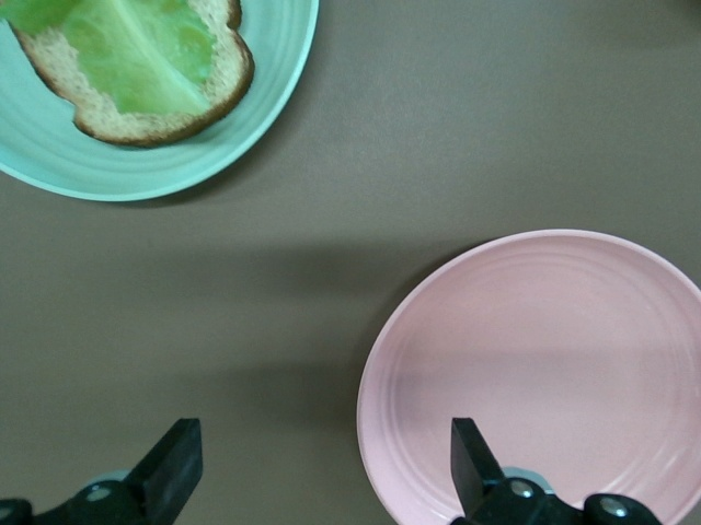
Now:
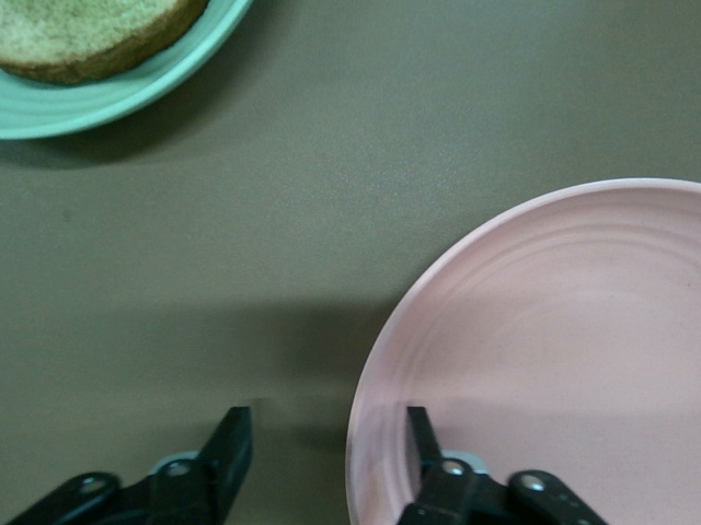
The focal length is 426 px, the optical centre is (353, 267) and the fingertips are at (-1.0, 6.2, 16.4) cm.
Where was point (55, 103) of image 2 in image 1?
[139, 161]
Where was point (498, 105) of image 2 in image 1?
[473, 159]
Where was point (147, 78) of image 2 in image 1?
[207, 143]
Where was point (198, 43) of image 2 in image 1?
[246, 120]
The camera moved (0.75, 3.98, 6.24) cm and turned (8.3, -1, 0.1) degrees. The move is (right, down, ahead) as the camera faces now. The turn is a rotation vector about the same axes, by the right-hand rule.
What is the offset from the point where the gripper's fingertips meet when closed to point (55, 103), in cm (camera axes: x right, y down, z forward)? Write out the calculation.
Same point in image 1: (139, 161)
Lens distortion: small
Corrected for the turn = (139, 161) rotated by (-8.3, 1, -0.1) degrees = (153, 226)
Disparity in y = 226 - 103 = 123 px
Pixels from centre = 226 - 267 = -41 px
Depth = (focal length * move down - pixels from centre * move ahead) / disparity = (426 * 3.98 - (-41) * 6.24) / 123 = (1695.48 - (-255.84)) / 123 = 1951.32 / 123 = 15.9 cm
Right of the camera ≈ -11.3 cm
Down from the camera ≈ -6.2 cm
Offset = (right, down, depth) - fingertips = (-11.3, -6.2, 15.9) - (-1.0, 6.2, 16.4) = (-10.3, -12.4, -0.5) cm
Would closing now pinch that exact spot? no
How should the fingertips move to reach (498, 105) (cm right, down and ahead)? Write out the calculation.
Same point in image 1: (473, 159)
Lens distortion: small
Corrected for the turn = (473, 159) rotated by (-8.3, 1, -0.1) degrees = (478, 222)
Disparity in y = 222 - 105 = 117 px
Pixels from centre = 222 - 267 = -45 px
Depth = (focal length * move down - pixels from centre * move ahead) / disparity = (426 * 3.98 - (-45) * 6.24) / 117 = (1695.48 - (-280.8)) / 117 = 1976.28 / 117 = 16.9 cm
Right of the camera = (x - centre x) * depth / focal length = (498 - 353) * 16.9 / 426 = 5.8 cm
Down from the camera = (y - centre y) * depth / focal length = (105 - 267) * 16.9 / 426 = -6.4 cm
Offset = (right, down, depth) - fingertips = (5.8, -6.4, 16.9) - (-1.0, 6.2, 16.4) = (6.8, -12.6, 0.5) cm
Would closing now pinch that exact spot? no
